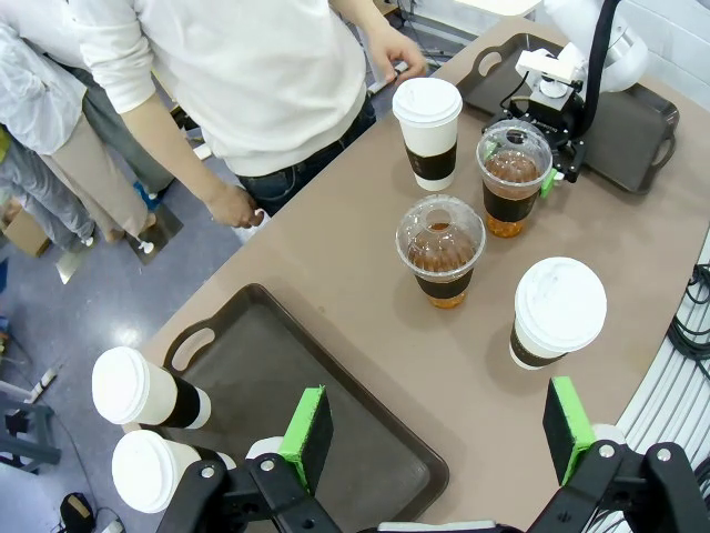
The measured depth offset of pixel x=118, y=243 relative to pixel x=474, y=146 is 132.9 cm.
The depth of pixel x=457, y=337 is 50.4 cm.
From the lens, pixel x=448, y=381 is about 48.1 cm away.
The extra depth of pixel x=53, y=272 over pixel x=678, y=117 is 147.4 cm.
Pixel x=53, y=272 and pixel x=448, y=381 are 251.7 cm apart.
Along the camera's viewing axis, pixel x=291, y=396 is 51.1 cm out.
